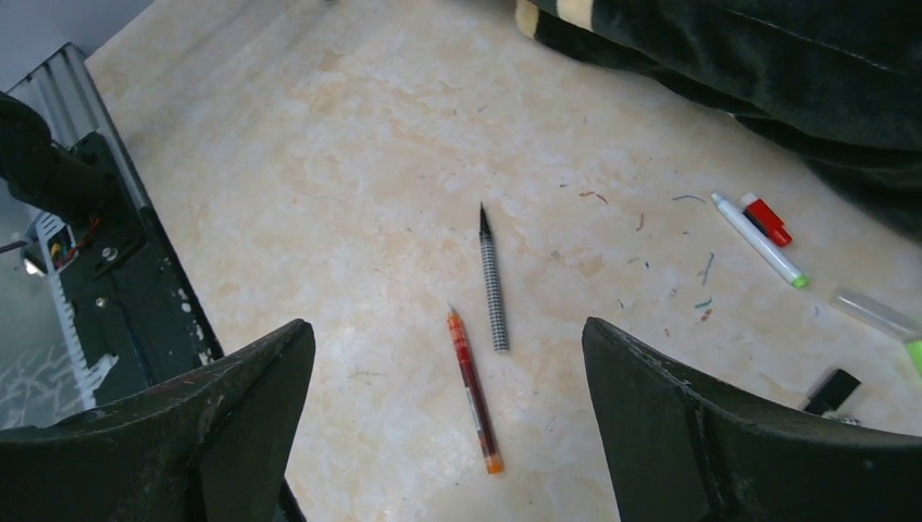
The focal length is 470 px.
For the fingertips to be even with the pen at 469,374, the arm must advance 75 mm.
